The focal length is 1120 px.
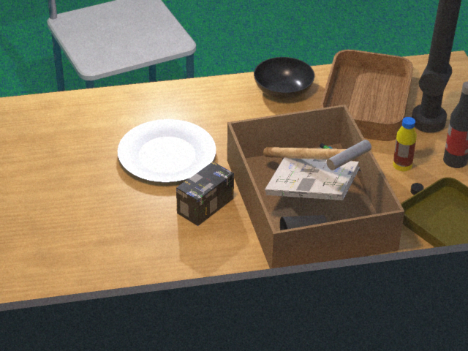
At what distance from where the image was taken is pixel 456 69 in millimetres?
3073

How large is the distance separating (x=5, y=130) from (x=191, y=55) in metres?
1.261

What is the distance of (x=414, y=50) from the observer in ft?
15.698

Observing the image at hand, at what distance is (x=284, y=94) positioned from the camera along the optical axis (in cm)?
289.8

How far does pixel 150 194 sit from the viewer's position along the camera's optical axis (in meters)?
2.665

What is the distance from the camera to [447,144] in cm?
273.3

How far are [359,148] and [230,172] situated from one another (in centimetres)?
33.1

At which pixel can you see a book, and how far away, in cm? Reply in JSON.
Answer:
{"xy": [311, 179], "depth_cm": 253.4}

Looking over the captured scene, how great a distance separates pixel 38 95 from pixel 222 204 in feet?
2.153

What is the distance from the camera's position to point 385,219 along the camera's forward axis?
8.051ft

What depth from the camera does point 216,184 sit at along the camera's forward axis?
2.572 metres

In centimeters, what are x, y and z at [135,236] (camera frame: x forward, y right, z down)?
(255.6, -22.5, 14.0)

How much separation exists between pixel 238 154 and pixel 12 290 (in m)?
0.610

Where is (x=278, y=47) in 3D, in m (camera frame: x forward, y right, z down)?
(4.785, 0.190, -0.547)

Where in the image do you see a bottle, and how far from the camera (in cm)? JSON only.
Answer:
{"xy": [405, 145], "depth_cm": 268.9}

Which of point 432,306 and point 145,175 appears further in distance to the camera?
point 145,175

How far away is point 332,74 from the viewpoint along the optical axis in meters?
2.972

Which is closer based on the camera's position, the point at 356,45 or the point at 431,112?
the point at 431,112

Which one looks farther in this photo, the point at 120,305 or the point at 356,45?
the point at 356,45
